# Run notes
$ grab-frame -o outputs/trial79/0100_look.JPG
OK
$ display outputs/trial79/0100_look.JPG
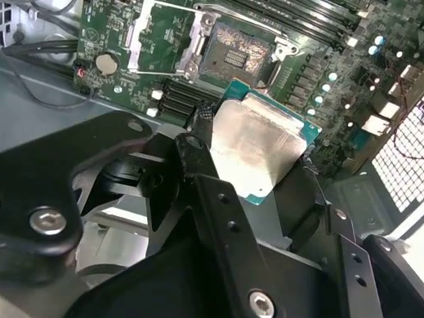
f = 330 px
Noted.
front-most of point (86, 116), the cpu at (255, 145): cpu at (255, 145)
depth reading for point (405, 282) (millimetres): 96
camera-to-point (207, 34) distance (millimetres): 296
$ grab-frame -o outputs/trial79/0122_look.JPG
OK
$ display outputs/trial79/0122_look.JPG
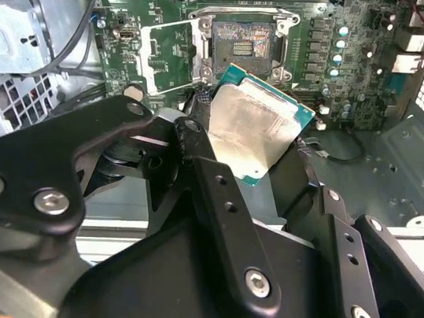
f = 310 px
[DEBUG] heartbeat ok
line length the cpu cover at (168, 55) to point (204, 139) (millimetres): 224
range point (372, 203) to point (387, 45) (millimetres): 151
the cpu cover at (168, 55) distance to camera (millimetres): 308
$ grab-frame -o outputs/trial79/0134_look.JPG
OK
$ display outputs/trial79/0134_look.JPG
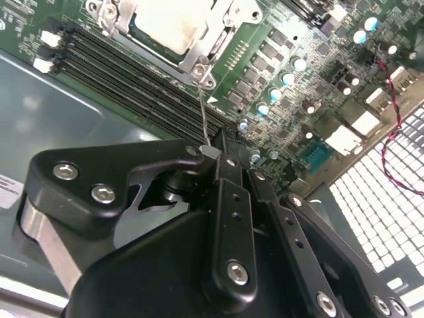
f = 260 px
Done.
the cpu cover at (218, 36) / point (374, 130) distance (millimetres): 129
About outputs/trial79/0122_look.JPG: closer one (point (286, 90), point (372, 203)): point (372, 203)
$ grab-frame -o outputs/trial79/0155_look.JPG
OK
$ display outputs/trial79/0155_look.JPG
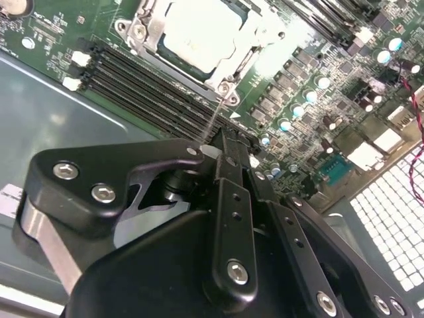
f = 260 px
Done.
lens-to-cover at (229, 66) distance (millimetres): 185
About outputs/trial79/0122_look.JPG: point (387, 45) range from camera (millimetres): 285
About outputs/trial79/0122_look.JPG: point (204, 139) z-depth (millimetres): 110
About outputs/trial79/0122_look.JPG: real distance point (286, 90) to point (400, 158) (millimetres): 126
